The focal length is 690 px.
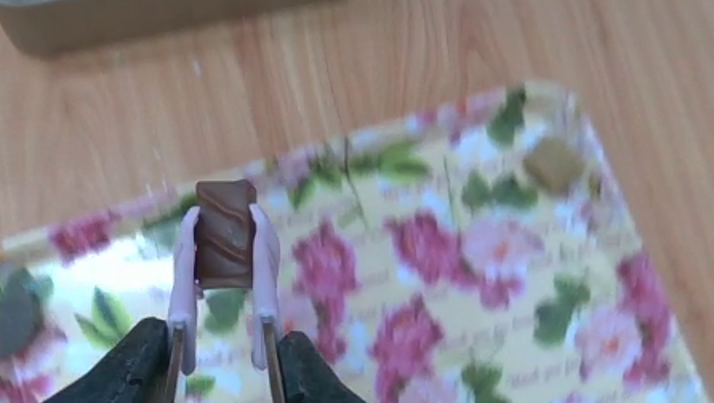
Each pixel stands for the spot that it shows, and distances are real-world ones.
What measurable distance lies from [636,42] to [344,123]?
0.156 meters

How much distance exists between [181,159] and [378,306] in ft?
0.379

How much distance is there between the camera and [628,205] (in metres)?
0.355

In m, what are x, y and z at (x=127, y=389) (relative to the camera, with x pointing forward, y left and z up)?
(0.100, 0.035, -0.029)

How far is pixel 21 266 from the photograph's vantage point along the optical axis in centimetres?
29.1

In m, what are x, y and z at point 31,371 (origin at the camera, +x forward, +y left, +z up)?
(0.281, 0.144, -0.075)

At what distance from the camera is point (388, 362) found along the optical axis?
1.014 ft

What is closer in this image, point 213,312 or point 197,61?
point 213,312

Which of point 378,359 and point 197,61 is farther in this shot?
point 197,61

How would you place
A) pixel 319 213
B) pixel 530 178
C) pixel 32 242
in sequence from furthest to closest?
1. pixel 530 178
2. pixel 319 213
3. pixel 32 242

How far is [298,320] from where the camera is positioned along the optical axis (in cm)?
30.7

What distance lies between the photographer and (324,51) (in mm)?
350

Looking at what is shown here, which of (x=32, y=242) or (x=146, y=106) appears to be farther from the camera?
(x=146, y=106)

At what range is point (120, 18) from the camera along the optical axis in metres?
0.311

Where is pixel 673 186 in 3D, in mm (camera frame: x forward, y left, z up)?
(361, -151, 6)

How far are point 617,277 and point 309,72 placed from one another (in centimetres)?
17.5

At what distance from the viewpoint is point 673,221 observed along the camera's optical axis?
14.02 inches

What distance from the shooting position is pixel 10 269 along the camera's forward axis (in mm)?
288

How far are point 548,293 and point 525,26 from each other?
137mm

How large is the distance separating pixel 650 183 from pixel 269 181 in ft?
0.610

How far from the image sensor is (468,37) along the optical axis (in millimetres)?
365

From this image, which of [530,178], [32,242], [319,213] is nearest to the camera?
[32,242]

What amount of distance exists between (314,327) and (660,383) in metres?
0.159
